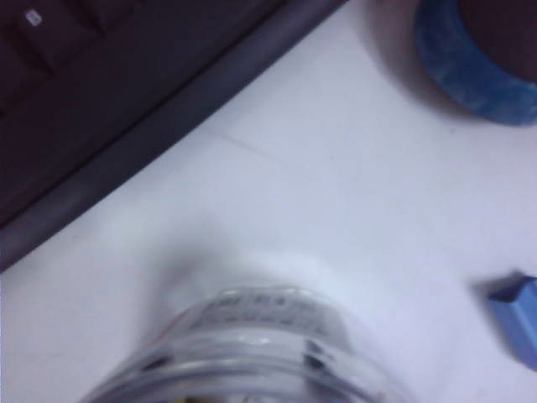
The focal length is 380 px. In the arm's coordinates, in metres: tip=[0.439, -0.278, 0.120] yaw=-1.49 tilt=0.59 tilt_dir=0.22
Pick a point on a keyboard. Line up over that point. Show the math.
Keyboard: pixel (96, 71)
Where the gripper would land: (256, 323)
Offset right in the picture ≈ -0.043 m
Offset up in the picture ≈ 0.075 m
Picture right, in the arm's axes = (cos(yaw), sin(yaw)) = (cos(-1.49), sin(-1.49)) = (0.081, -0.997)
Picture up, in the arm's axes = (-sin(yaw), cos(yaw)) = (0.997, 0.081)
Move = offset right × picture right + offset up × picture up = -0.043 × (0.081, -0.997) + 0.075 × (0.997, 0.081) = (0.071, 0.049) m
Goal = tip + move = (0.439, -0.278) + (0.071, 0.049) = (0.510, -0.229) m
Length of the move = √(0.071² + 0.049²) = 0.086 m
Lined up before moving (within 0.02 m)? 0.086 ≥ 0.02, so no
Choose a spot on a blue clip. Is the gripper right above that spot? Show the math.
Blue clip: pixel (513, 304)
Where the gripper would land: (256, 323)
Offset right in the picture ≈ 0.078 m
Offset up in the picture ≈ 0.012 m
Picture right, in the arm's axes = (cos(yaw), sin(yaw)) = (cos(-1.49), sin(-1.49)) = (0.081, -0.997)
Picture up, in the arm's axes = (-sin(yaw), cos(yaw)) = (0.997, 0.081)
Move = offset right × picture right + offset up × picture up = 0.078 × (0.081, -0.997) + 0.012 × (0.997, 0.081) = (0.018, -0.077) m
Goal = tip + move = (0.439, -0.278) + (0.018, -0.077) = (0.457, -0.355) m
Length of the move = √(0.018² + (-0.077)²) = 0.079 m
Lined up (within 0.02 m)? 0.079 ≥ 0.02, so no
